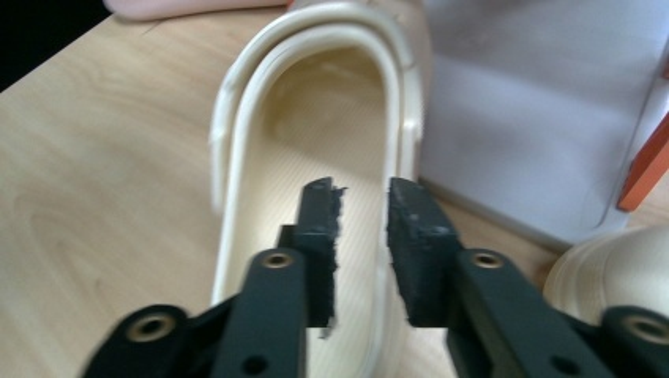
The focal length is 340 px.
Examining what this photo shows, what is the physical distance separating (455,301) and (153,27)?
410mm

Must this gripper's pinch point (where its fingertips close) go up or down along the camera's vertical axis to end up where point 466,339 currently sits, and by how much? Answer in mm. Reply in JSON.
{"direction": "down", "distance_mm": 25}

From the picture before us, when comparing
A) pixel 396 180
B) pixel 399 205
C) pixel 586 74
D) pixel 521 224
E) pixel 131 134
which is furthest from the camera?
pixel 131 134

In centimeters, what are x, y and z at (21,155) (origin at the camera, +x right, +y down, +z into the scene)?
(-26.4, -2.8, 28.8)

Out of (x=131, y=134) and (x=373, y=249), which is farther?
(x=131, y=134)

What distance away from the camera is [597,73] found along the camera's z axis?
229 mm

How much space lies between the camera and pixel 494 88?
235mm

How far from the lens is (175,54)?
0.329 metres

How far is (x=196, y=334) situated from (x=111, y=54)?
0.386 metres

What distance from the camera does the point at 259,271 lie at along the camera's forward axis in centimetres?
6.9

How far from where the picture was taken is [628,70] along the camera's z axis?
22.7 cm

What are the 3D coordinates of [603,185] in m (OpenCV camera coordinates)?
(0.147, -0.002, 0.186)

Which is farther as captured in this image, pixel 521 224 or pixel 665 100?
pixel 665 100

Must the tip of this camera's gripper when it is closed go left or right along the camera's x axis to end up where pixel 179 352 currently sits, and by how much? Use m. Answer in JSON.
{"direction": "left", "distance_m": 0.033}

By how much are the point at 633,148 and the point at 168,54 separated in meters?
0.375

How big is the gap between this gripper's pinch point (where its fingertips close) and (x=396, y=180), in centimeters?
1.5

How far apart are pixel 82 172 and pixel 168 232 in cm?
10.4

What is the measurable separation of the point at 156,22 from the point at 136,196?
224mm

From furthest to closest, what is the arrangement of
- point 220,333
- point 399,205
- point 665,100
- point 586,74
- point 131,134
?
point 131,134 → point 586,74 → point 665,100 → point 399,205 → point 220,333

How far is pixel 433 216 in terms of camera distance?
8.3cm

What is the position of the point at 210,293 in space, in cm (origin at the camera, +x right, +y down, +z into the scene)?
(-7.1, 6.1, 19.8)

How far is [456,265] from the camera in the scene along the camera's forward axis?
0.241ft

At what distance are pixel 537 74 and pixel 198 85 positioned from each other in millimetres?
268

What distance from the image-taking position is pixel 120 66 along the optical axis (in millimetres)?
333

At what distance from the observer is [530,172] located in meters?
0.197

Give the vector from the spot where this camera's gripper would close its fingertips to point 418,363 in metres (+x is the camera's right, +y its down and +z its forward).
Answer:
(0.032, 0.078, 0.053)

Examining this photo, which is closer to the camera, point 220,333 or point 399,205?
point 220,333
